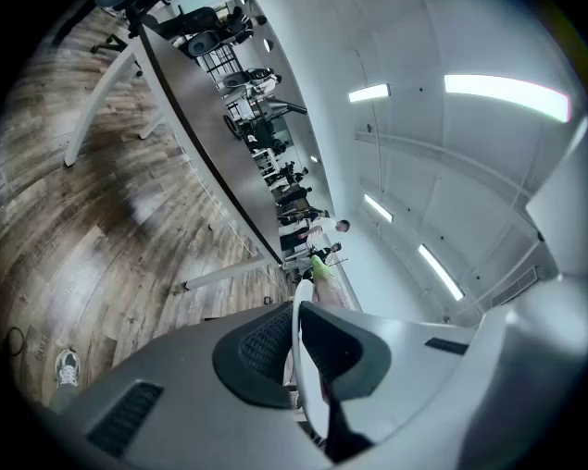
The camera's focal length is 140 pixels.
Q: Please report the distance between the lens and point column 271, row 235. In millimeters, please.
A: 776
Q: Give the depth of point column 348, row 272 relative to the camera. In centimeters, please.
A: 394
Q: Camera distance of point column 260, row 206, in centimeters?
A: 78
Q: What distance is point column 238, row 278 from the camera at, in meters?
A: 1.53
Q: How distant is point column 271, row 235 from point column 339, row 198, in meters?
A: 4.86
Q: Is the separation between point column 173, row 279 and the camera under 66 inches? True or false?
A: true
